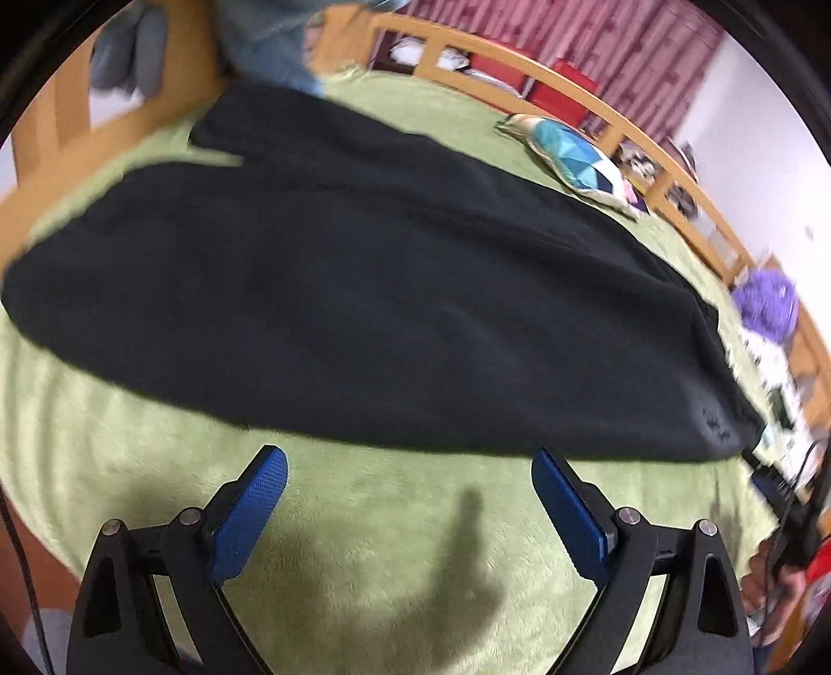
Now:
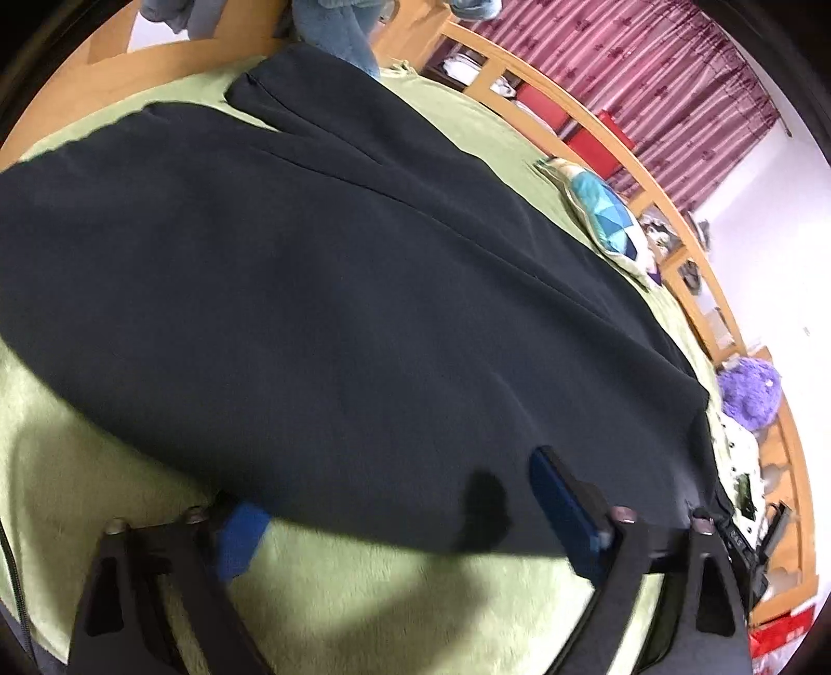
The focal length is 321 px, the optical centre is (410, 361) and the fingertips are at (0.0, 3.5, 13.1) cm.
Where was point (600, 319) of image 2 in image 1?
[572, 253]
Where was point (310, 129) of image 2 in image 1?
[271, 154]
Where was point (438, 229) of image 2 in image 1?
[401, 211]
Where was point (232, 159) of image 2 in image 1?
[209, 201]
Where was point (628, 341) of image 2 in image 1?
[606, 267]
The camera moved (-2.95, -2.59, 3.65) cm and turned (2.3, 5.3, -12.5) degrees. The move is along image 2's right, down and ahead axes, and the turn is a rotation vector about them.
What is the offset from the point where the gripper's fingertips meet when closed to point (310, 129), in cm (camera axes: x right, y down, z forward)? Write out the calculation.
Match in image 1: (271, 154)
Lens distortion: large, but it has little effect on this depth
Without the rotation = (271, 154) rotated by (-2.3, -5.3, 12.5) degrees = (287, 136)
Shift in x = 287 - 310 = -23 px
Pixels from centre = 287 - 410 = -123 px
Depth = (focal length * move right - pixels from centre * move ahead) / shift = (321 * (-2.95) - (-123) * 3.65) / (-23) = (-946.95 - (-448.95)) / (-23) = -498 / (-23) = 21.7 cm
Right of the camera: about -8.7 cm
Down from the camera: about -20.4 cm
Offset = (right, down, depth) - fingertips = (-8.7, -20.4, 21.7) - (0.0, 3.5, 13.1) = (-8.7, -23.9, 8.6) cm
Between the fingers? no
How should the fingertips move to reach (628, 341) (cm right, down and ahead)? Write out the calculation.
Match in image 1: (606, 267)
Lens distortion: too large to triangulate
Depth by eye: about 24.9 cm
Right of the camera: about 20.4 cm
Down from the camera: about -1.9 cm
Offset = (right, down, depth) - fingertips = (20.4, -1.9, 24.9) - (0.0, 3.5, 13.1) = (20.4, -5.4, 11.8) cm
Between the fingers? no
